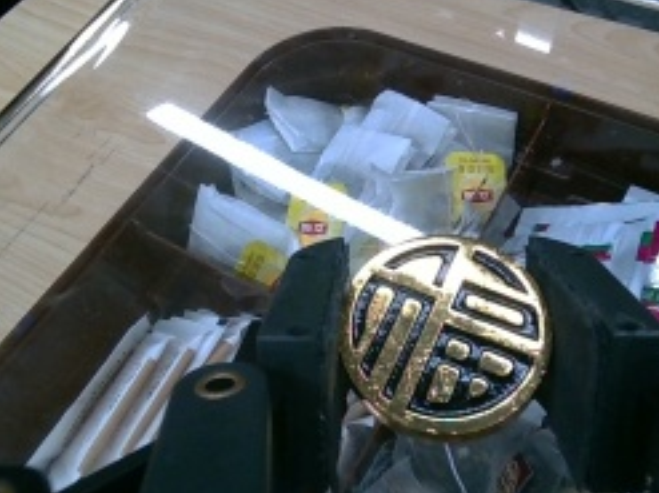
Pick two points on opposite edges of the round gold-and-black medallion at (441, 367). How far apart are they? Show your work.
True size ≈ 3.1 cm
Edges: (430, 436), (462, 242)
Size in the image = √((462 - 430)² + (436 - 242)²) = 197 px
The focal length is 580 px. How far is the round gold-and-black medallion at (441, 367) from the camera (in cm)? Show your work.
Distance = focal length × true size / size in the image = 580 × 3.1 / 197 = 9.1 cm
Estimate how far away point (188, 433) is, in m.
0.060
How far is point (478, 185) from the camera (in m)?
0.232
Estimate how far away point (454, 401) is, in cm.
8.4
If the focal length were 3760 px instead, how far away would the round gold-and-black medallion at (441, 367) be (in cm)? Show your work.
Distance = focal length × true size / size in the image = 3760 × 3.1 / 197 = 59.2 cm
